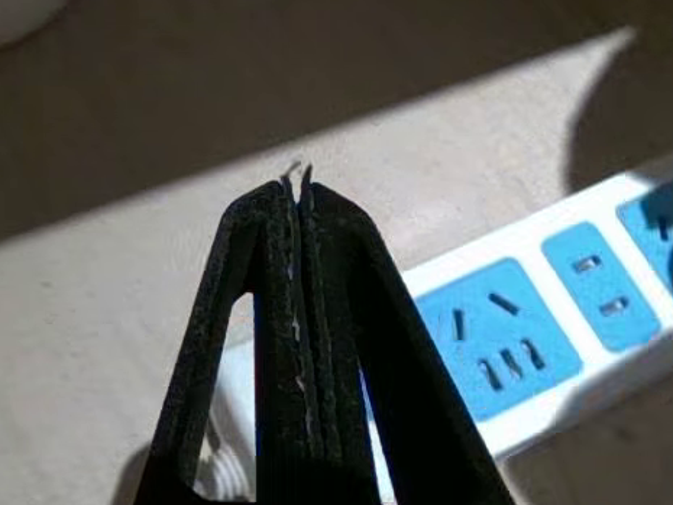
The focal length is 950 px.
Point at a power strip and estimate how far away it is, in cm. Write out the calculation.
Position in the image: (585, 298)
Edge pixels: (575, 194), (665, 374)
Span in pixels = sqrt((665 - 575)^2 + (374 - 194)^2) = 201 px
Physical span ≈ 5.9 cm
Distance = focal length * physical span / span in pixels = 950 * 5.9 / 201 = 27.9 cm
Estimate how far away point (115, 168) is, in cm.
29.2
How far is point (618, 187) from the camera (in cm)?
29.5
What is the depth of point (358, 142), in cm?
30.5
